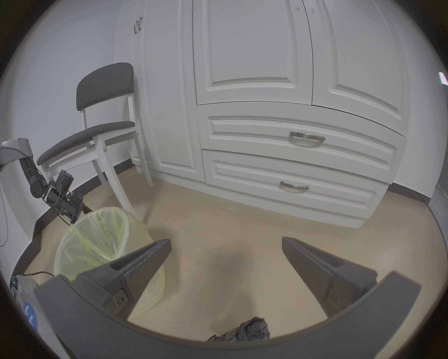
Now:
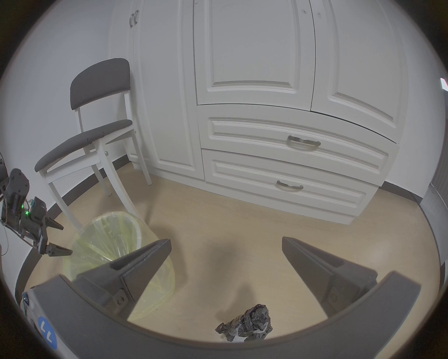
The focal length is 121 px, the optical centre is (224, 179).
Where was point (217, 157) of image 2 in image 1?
[217, 157]
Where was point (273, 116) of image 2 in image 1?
[273, 112]
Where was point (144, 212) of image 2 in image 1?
[143, 213]
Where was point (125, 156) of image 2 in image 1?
[129, 159]
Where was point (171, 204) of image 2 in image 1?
[171, 206]
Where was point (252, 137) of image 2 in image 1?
[253, 135]
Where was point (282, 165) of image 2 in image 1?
[285, 164]
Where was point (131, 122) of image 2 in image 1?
[133, 124]
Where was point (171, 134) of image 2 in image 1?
[172, 135]
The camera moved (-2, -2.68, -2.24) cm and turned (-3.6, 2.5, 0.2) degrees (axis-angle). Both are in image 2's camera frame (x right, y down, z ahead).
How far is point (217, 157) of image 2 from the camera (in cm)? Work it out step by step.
In image 1: (217, 157)
Lens distortion: small
Corrected for the turn = (217, 157) rotated by (3.6, -2.5, -0.2) degrees = (211, 149)
Parallax in y = 149 - 157 = -8 px, too small to triangulate
Estimated depth: about 52.4 cm
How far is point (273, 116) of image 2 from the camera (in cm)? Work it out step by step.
In image 1: (273, 112)
Lens distortion: too large to triangulate
Estimated depth: about 34.3 cm
